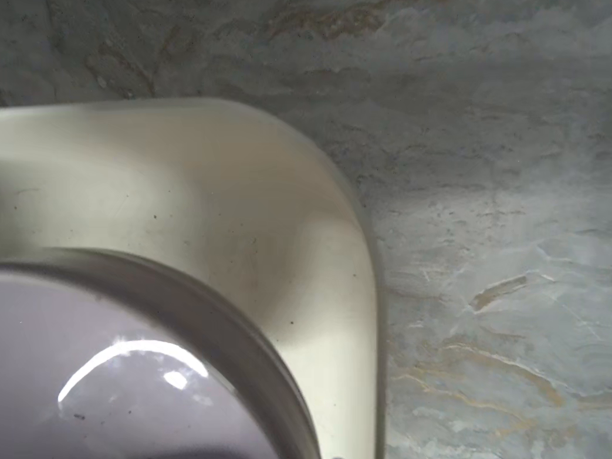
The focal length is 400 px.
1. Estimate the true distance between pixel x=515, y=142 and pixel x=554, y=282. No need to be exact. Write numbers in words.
five centimetres
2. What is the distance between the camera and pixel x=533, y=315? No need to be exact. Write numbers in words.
sixteen centimetres
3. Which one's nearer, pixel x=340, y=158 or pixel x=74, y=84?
pixel x=340, y=158
